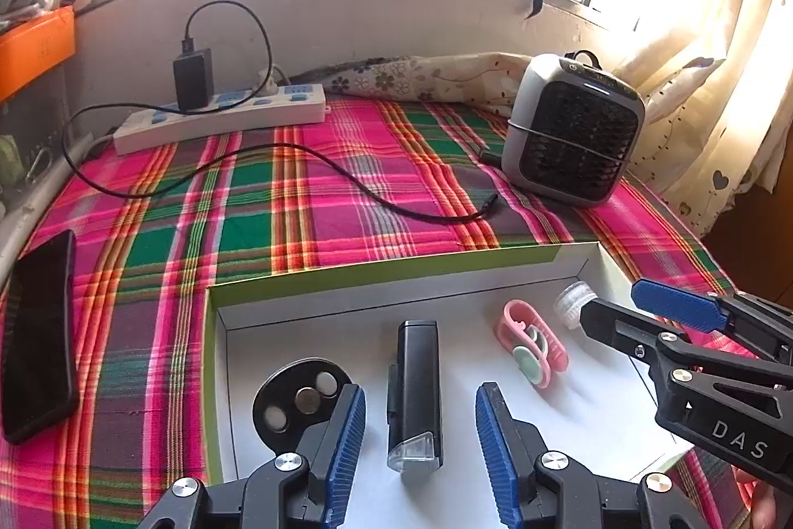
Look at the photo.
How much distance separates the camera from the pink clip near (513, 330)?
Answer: I'd estimate 18.2 cm.
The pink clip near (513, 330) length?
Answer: 4.2 cm, roughly.
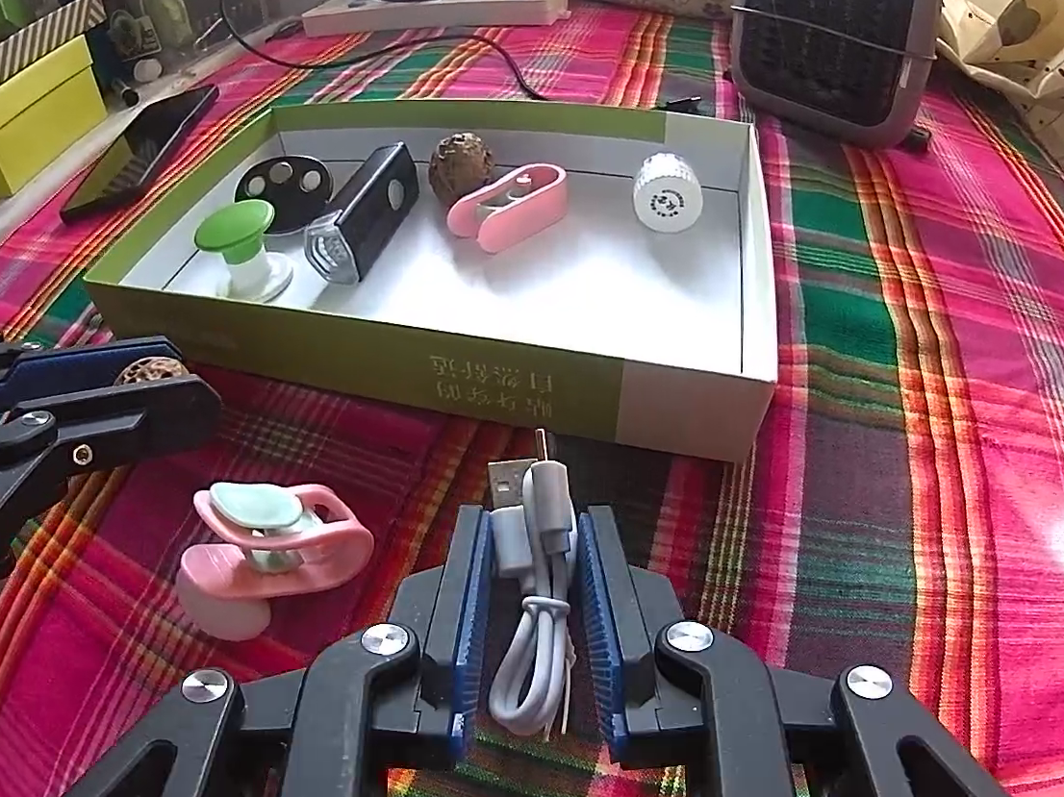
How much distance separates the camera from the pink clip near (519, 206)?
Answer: I'd estimate 21.6 cm.
